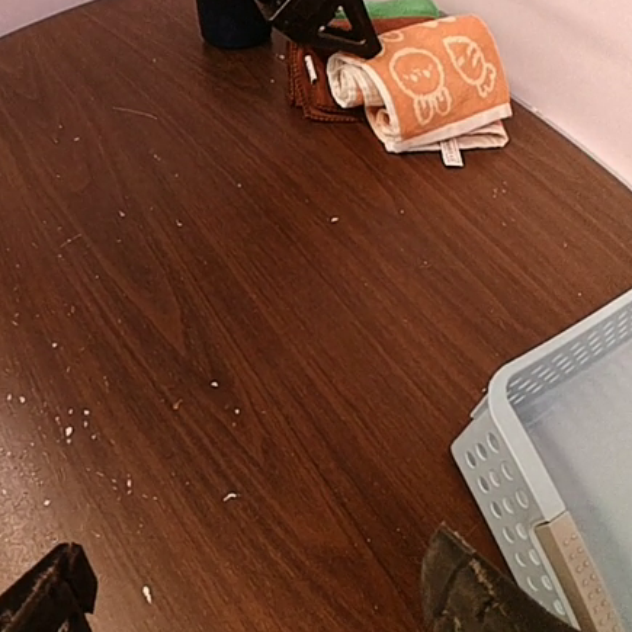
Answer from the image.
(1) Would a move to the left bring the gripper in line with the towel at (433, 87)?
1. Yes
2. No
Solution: 2
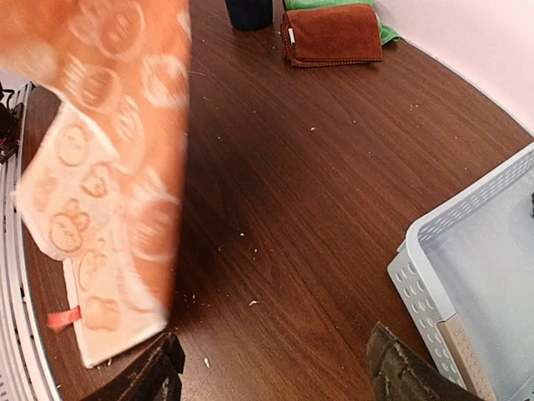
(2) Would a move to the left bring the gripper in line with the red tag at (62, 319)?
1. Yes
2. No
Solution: 1
